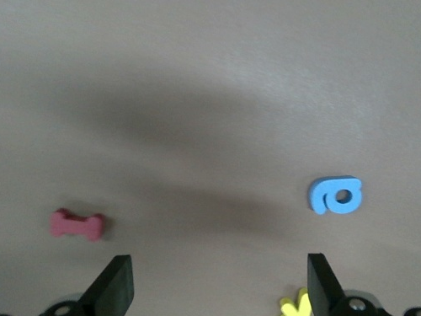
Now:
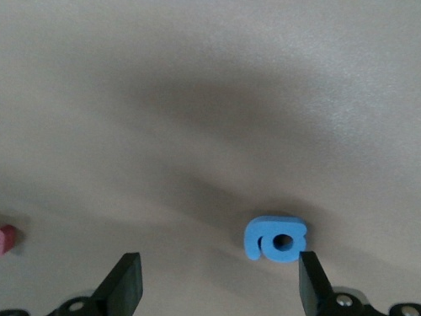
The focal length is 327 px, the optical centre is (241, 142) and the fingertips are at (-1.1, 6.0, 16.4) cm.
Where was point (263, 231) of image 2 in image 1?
[326, 188]
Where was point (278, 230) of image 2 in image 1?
[338, 186]
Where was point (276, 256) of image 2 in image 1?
[340, 209]
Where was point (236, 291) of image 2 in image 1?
[308, 242]
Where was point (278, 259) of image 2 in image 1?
[341, 211]
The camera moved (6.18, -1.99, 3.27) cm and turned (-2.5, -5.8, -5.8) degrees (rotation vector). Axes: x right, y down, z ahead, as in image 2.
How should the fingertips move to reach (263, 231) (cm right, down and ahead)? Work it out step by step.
In image 1: (326, 188)
Lens distortion: small
Corrected for the turn = (326, 188) rotated by (2.5, 5.8, 5.8) degrees = (357, 185)
Disparity in x = 357 - 263 = 94 px
Pixels from centre = 357 - 241 = 116 px
Depth = (focal length × move right - pixels from centre × move ahead) / disparity = (327 × 6.18 - 116 × 3.27) / 94 = (2020.86 - 379.32) / 94 = 1641.54 / 94 = 17.5 cm
Right of the camera = (x - centre x) × depth / focal length = (263 - 241) × 17.5 / 327 = 1.2 cm
Down from the camera = (y - centre y) × depth / focal length = (231 - 142) × 17.5 / 327 = 4.8 cm
From the fingertips = (right, down, depth) - fingertips = (1.2, 4.8, 17.5) - (-1.1, 6.0, 16.4) = (2.3, -1.2, 1.1) cm
If I closed now, would that point be between the fingertips? maybe
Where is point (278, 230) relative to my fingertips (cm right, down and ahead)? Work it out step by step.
In image 1: (338, 186)
Lens distortion: small
Corrected for the turn = (338, 186) rotated by (2.5, 5.8, 5.8) degrees = (370, 184)
Disparity in x = 370 - 278 = 92 px
Pixels from centre = 370 - 241 = 129 px
Depth = (focal length × move right - pixels from centre × move ahead) / disparity = (327 × 6.18 - 129 × 3.27) / 92 = (2020.86 - 421.83) / 92 = 1599.03 / 92 = 17.4 cm
Right of the camera = (x - centre x) × depth / focal length = (278 - 241) × 17.4 / 327 = 2.0 cm
Down from the camera = (y - centre y) × depth / focal length = (230 - 142) × 17.4 / 327 = 4.7 cm
From the fingertips = (right, down, depth) - fingertips = (2.0, 4.7, 17.4) - (-1.1, 6.0, 16.4) = (3.1, -1.3, 1.0) cm
If I closed now, would that point be between the fingertips? maybe
